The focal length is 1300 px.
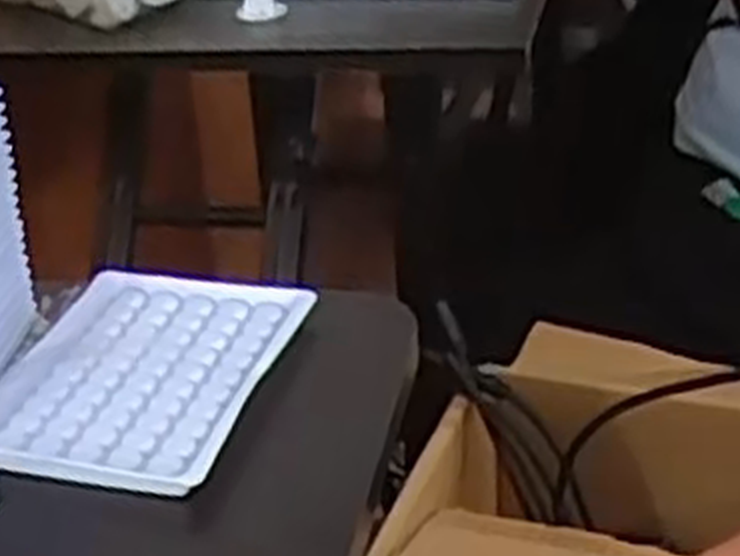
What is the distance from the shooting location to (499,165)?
962 millimetres

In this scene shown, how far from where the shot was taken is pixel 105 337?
20.08 inches

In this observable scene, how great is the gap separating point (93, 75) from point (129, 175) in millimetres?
103

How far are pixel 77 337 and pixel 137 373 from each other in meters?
0.04

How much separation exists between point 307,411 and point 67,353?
10.2 centimetres

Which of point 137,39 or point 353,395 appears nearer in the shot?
point 353,395

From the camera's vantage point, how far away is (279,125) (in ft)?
3.12

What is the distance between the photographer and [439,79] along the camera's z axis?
2.707 ft

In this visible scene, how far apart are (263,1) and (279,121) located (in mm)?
116

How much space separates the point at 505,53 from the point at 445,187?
18.4 cm

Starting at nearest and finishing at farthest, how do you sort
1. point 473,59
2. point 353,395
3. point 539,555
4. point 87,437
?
point 87,437
point 353,395
point 539,555
point 473,59

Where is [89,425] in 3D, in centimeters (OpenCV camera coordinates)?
(-10.1, 5.3, 45.7)

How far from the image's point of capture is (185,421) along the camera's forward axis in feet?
1.51

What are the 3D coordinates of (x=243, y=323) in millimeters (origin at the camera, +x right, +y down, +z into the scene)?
(-51, 18, 517)

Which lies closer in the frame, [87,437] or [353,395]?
[87,437]

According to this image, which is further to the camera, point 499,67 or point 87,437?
point 499,67

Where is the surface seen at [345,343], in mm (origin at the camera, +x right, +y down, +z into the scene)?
(-10, 27, 537)

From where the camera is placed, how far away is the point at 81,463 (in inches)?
17.18

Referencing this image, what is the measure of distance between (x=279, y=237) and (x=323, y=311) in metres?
0.44

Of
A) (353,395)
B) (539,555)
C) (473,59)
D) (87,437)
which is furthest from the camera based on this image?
(473,59)

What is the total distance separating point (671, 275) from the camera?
953 mm

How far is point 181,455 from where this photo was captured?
1.448ft

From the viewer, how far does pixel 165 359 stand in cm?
49.4
